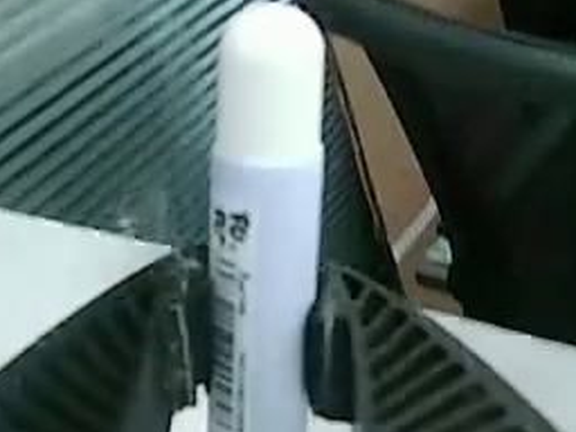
- Say the depth of the spot at pixel <14, 39>. Give it in centimeters. Tell me briefly.
- I'd say 103.1 cm.
- How far into the scene is the white marker located at <271, 120>, counting from the camera? Give it in centimeters. Tell me briefly.
- Somewhere near 12.9 cm.
- what is distance of the spot at pixel <1, 262> to the camera
Give it in centimeters. Tell me briefly.
- 80.1 cm, roughly.
- How far is the spot at pixel <48, 59> from where the picture was taken? Give it in centimeters. Tell me briefly.
- It's 107.9 cm away.
- How much distance separates the camera from the spot at pixel <372, 302>? Give it in centimeters. Tell me briefly.
- 12.5 cm, roughly.
- is the camera less than 50 cm away from the spot at pixel <1, 93>
- nope
- How far is the white marker located at <271, 120> from the spot at pixel <48, 59>? Give it in centimeters. Tell me briefly.
- 99.5 cm
